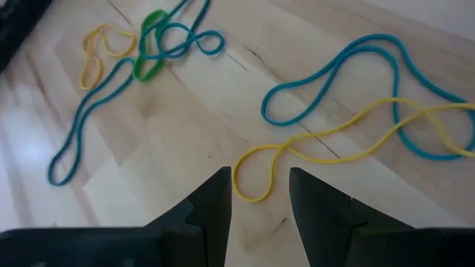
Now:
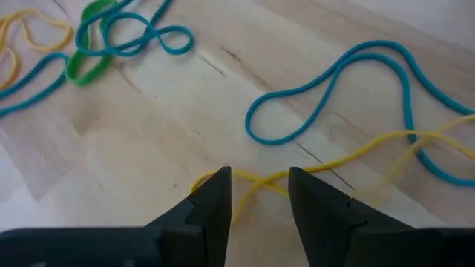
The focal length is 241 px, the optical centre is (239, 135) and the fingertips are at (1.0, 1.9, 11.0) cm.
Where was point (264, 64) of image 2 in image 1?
[278, 59]
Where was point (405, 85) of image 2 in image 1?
[396, 74]
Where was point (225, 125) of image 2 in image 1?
[247, 111]
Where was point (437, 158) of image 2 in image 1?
[414, 135]
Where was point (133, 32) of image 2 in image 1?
[178, 38]
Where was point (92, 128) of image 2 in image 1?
[152, 115]
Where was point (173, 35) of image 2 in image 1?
[207, 38]
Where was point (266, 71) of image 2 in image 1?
[280, 65]
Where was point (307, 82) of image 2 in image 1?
[313, 73]
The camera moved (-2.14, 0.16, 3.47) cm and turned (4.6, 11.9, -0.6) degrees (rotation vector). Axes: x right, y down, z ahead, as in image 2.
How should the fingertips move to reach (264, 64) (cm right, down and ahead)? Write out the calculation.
Same point in image 1: (278, 59)
Lens distortion: small
Without the rotation = (278, 59) rotated by (-4.6, -11.9, 0.6) degrees = (228, 81)
Parallax in x = 228 − 264 = -36 px
Pixels from centre = 228 − 239 = -11 px
Depth = (focal length × move right − pixels from centre × move ahead) ÷ parallax = (241 × (-2.14) − (-11) × 3.47) ÷ (-36) = (-515.74 − (-38.17)) ÷ (-36) = -477.57 ÷ (-36) = 13.3 cm
Right of the camera = (x − centre x) × depth ÷ focal length = (264 − 239) × 13.3 ÷ 241 = 1.4 cm
Down from the camera = (y − centre y) × depth ÷ focal length = (64 − 135) × 13.3 ÷ 241 = -3.9 cm
Offset = (right, down, depth) − fingertips = (1.4, -3.9, 13.3) − (1.0, 1.9, 11.0) = (0.4, -5.8, 2.3) cm
Between the fingers? no
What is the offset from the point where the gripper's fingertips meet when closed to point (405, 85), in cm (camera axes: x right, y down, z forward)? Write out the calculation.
Same point in image 1: (396, 74)
Lens distortion: small
Without the rotation = (396, 74) rotated by (-4.6, -11.9, 0.6) degrees = (331, 101)
Parallax in x = 331 − 405 = -74 px
Pixels from centre = 331 − 239 = 92 px
Depth = (focal length × move right − pixels from centre × move ahead) ÷ parallax = (241 × (-2.14) − 92 × 3.47) ÷ (-74) = (-515.74 − 319.24) ÷ (-74) = -834.98 ÷ (-74) = 11.3 cm
Right of the camera = (x − centre x) × depth ÷ focal length = (405 − 239) × 11.3 ÷ 241 = 7.8 cm
Down from the camera = (y − centre y) × depth ÷ focal length = (85 − 135) × 11.3 ÷ 241 = -2.3 cm
Offset = (right, down, depth) − fingertips = (7.8, -2.3, 11.3) − (1.0, 1.9, 11.0) = (6.8, -4.2, 0.3) cm
Between the fingers? no
